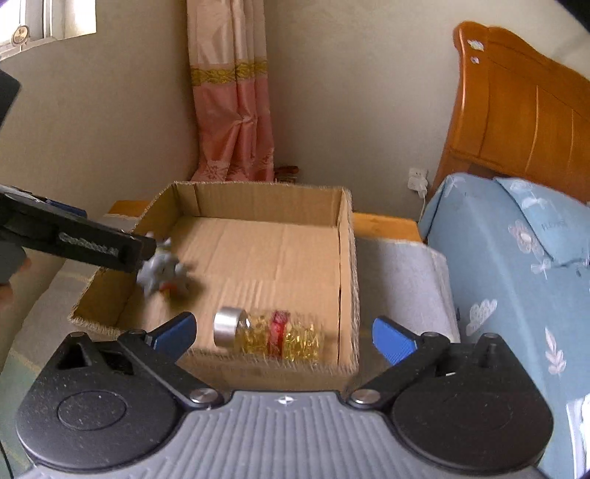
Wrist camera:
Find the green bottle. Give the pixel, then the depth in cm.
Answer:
can't see any green bottle
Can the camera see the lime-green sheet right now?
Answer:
no
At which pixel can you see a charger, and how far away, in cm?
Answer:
x=419, y=181, 108.1 cm
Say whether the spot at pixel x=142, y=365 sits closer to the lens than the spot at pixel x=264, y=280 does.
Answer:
yes
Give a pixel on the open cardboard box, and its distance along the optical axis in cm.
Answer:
x=347, y=258, 27.6 cm
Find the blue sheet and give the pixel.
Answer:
x=516, y=276
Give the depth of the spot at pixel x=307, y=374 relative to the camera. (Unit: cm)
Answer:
17.5
